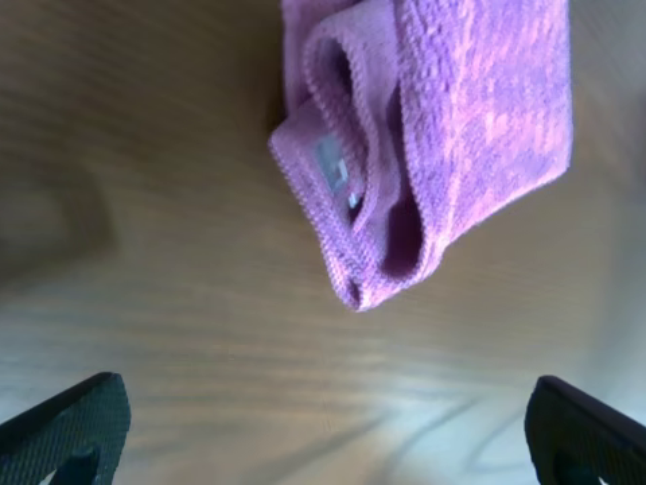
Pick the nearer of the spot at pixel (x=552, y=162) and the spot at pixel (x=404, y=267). The spot at pixel (x=404, y=267)
